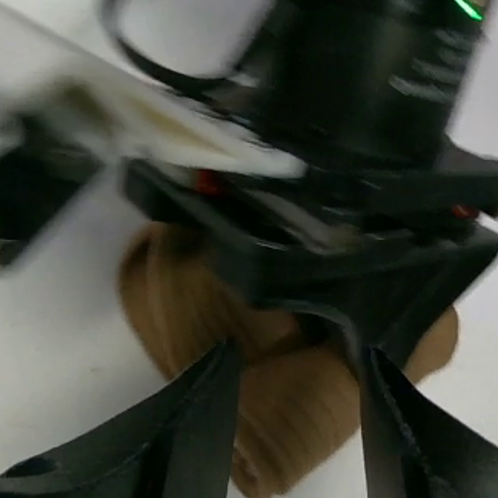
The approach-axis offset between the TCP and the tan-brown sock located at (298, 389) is 0.027 m.
